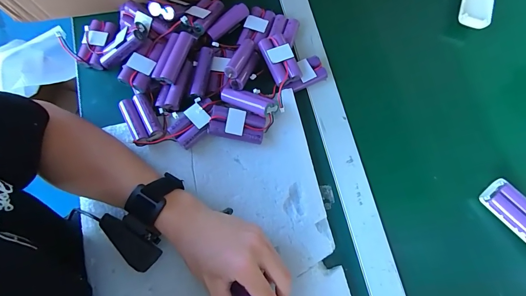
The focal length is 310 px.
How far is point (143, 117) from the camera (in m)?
0.378
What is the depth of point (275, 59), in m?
0.397
